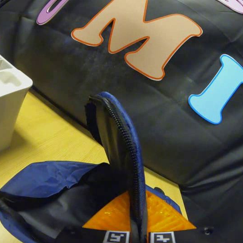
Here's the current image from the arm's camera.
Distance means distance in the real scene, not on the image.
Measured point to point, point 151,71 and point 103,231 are 18.8 in apart.
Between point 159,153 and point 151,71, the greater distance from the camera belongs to point 159,153.
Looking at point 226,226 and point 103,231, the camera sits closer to point 103,231.
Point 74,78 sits 19.7 in from the camera.
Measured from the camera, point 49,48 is 18.0 in away.
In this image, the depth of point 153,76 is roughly 17.8 in.
